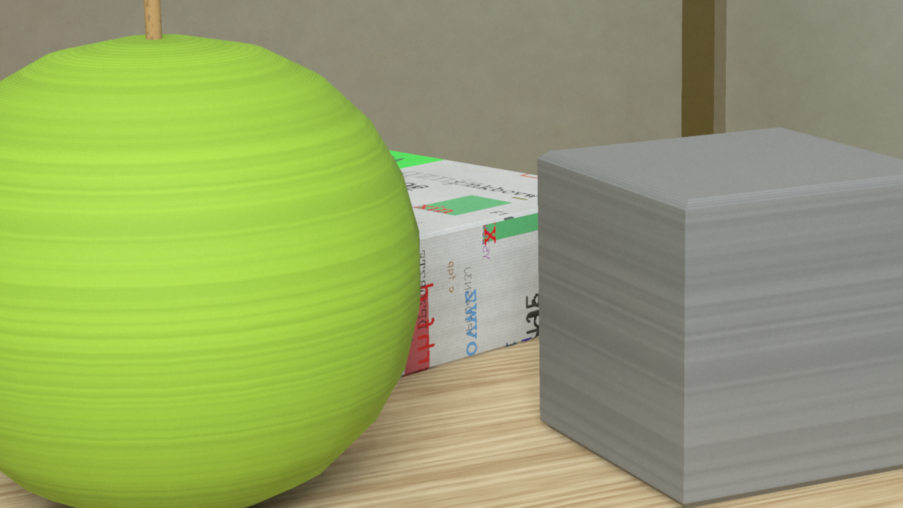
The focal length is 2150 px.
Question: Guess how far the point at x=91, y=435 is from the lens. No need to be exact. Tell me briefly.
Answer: Its depth is about 30 cm.

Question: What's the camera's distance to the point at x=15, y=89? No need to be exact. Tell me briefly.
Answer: The point at x=15, y=89 sits about 32 cm away.

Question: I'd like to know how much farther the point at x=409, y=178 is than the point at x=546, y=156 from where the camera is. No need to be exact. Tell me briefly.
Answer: Something like 10 cm.

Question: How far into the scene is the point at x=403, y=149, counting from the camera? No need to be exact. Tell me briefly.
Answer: It's 433 cm away.

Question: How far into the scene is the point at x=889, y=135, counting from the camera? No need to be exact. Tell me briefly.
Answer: The point at x=889, y=135 sits about 403 cm away.

